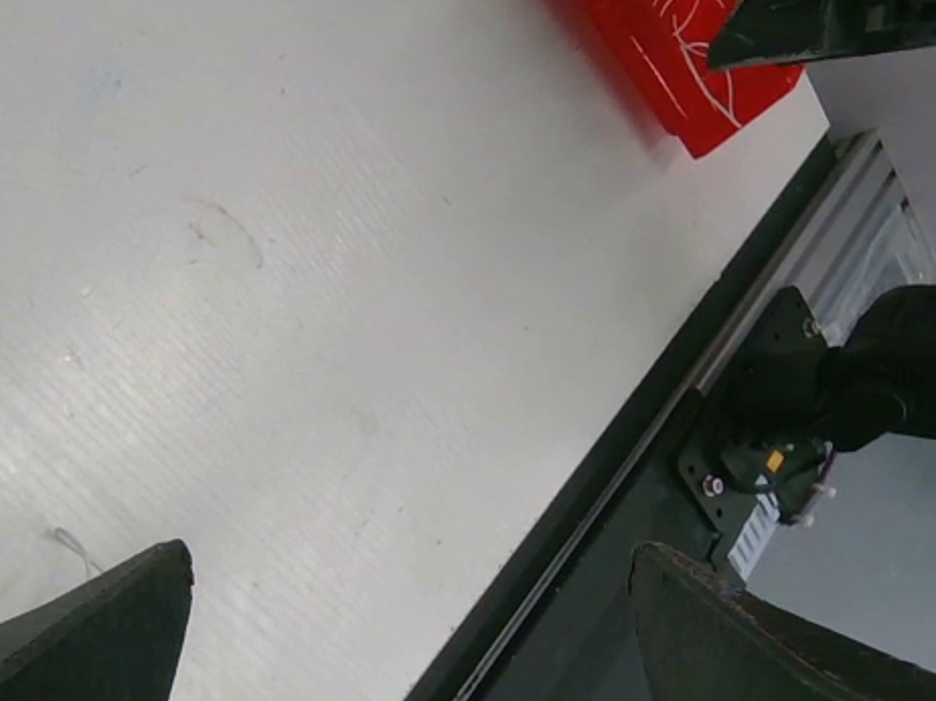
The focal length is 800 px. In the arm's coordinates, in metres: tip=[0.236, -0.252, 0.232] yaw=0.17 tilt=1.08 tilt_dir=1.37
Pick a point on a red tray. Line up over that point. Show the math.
Red tray: pixel (657, 19)
Going straight down, the gripper lands at: (116, 544)
Gap right in the picture: about 0.280 m
Gap up in the picture: about 0.301 m
Picture right, in the arm's axes = (cos(yaw), sin(yaw)) = (cos(0.17), sin(0.17)) = (0.986, 0.169)
Picture up, in the arm's axes = (-sin(yaw), cos(yaw)) = (-0.169, 0.986)
Move = gap right * picture right + gap up * picture up = 0.280 * (0.986, 0.169) + 0.301 * (-0.169, 0.986) = (0.225, 0.344) m
Target = tip + move = (0.236, -0.252) + (0.225, 0.344) = (0.461, 0.092) m
Distance to move = sqrt(0.225^2 + 0.344^2) = 0.411 m
Lined up before moving (within 0.02 m)? 0.411 >= 0.02, so no
